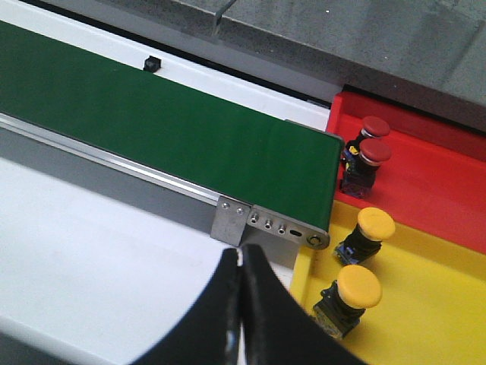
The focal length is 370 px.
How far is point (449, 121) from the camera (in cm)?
58.8
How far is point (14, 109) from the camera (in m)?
0.390
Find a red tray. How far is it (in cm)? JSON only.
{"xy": [430, 186], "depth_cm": 53.8}
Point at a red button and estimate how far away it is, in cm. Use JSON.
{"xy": [375, 125], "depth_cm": 48.2}
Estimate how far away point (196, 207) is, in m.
0.432
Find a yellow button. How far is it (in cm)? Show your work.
Pixel: (358, 285)
Edges: (337, 286), (380, 286)
Size in the image = 380 - 337 = 43 px
Actual size ≈ 3.6 cm
Depth = focal length · actual size / size in the image = 370 · 3.6 / 43 = 31.0 cm
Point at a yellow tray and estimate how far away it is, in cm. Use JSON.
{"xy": [427, 319], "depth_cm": 38.6}
